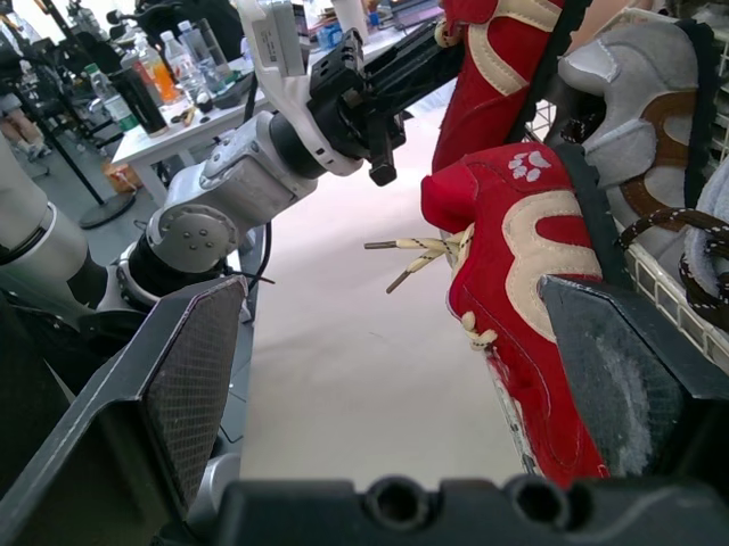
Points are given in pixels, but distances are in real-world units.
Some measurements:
Euclidean pixel (x=401, y=380)–pixel (x=50, y=395) = 9.0 inches
measured depth of pixel (x=185, y=295) = 3.2 inches
camera range to pixel (x=631, y=242) = 6.4 inches
distance camera to pixel (x=50, y=395) = 10.4 inches
straight-line distance pixel (x=631, y=242) to pixel (x=185, y=295) = 6.2 inches
